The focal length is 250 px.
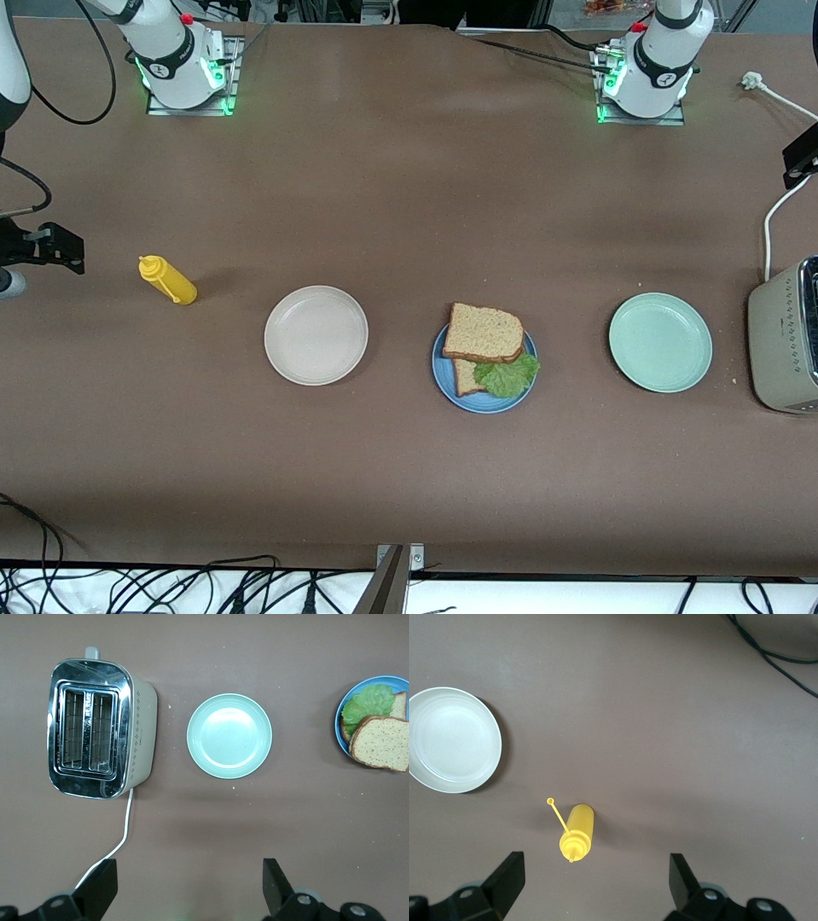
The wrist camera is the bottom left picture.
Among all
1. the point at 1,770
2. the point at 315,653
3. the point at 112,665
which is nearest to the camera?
the point at 112,665

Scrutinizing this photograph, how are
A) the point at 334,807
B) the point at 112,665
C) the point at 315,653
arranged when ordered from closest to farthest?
the point at 112,665 → the point at 315,653 → the point at 334,807

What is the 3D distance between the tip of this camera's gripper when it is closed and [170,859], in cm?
53.6

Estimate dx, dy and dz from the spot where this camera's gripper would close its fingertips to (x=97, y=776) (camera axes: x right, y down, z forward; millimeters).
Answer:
(-189, -50, 286)

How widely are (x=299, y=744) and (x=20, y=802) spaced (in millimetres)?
751

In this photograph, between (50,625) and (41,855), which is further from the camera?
(41,855)

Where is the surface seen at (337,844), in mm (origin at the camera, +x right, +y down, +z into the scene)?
(332, 188, 623)

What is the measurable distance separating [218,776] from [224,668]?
0.838 feet

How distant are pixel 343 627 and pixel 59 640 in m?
0.67

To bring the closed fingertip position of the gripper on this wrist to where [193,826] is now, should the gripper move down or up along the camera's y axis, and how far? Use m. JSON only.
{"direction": "down", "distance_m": 0.083}

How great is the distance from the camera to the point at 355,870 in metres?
0.63

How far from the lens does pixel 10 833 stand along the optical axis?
0.69 m

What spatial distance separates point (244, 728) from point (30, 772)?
22.63 inches

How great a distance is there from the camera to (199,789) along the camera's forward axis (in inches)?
24.72

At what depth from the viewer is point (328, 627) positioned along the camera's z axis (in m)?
0.55

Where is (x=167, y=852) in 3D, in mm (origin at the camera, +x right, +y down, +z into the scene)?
(-104, 221, 660)

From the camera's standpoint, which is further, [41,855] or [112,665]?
[41,855]

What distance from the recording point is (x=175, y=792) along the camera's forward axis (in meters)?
0.63

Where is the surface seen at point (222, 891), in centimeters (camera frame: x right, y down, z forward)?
(4.2, 32.9, 66.7)

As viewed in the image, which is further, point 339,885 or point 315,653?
point 339,885

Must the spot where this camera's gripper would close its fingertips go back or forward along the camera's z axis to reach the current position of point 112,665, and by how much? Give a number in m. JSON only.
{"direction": "forward", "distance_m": 0.256}

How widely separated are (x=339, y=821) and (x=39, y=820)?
2.607ft

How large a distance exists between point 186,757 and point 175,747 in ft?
0.12

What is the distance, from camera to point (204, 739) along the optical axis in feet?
1.98

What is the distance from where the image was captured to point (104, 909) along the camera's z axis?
0.13 metres

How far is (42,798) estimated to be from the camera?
0.67 meters

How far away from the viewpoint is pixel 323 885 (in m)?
0.64
